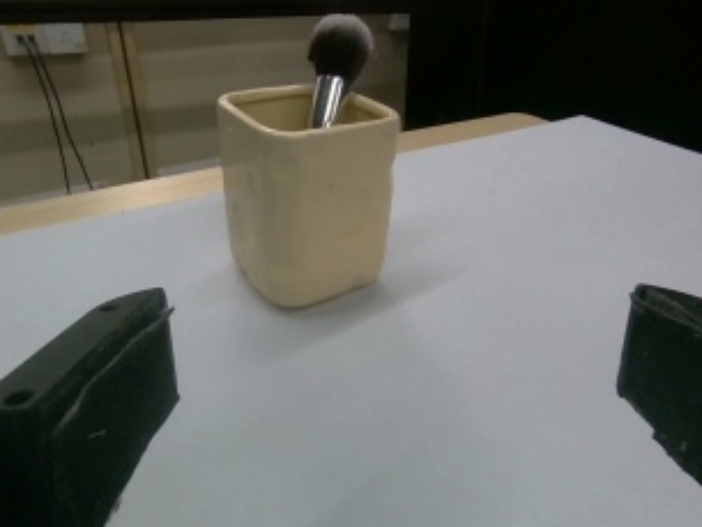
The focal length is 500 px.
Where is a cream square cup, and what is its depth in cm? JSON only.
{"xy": [304, 176], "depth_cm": 24.4}
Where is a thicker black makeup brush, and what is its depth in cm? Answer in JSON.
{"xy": [341, 40], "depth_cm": 28.1}
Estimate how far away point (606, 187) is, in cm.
47.6
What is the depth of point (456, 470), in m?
0.213
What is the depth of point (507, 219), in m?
0.411
